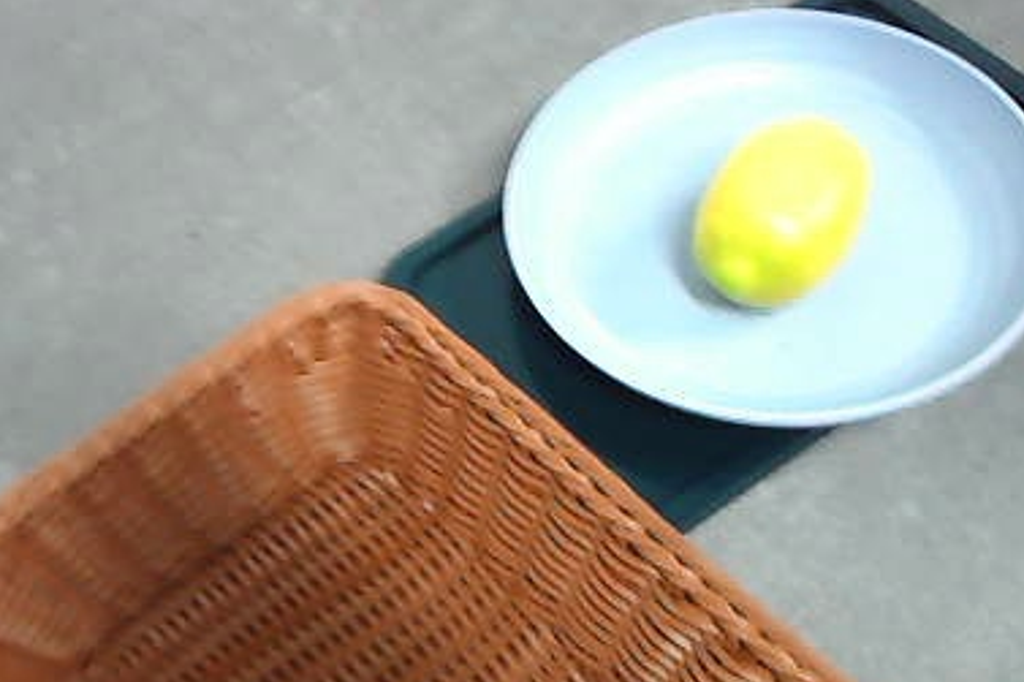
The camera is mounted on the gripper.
1. Quick check: width of the lemon in cm?
7.0
2. distance the lemon at pixel (783, 210) and the basket at pixel (291, 580)
(in cm)
21.3
3. How far into the scene is the plate, counting from the camera in cm?
46.4
